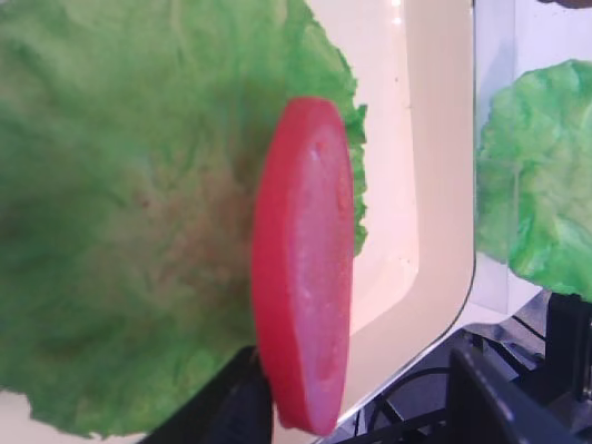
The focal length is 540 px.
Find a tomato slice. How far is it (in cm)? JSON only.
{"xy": [303, 262], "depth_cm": 10.4}
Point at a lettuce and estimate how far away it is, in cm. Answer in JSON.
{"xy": [124, 200], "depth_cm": 12.6}
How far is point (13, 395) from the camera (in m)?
0.142
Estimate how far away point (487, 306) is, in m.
0.286
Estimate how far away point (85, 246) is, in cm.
12.3
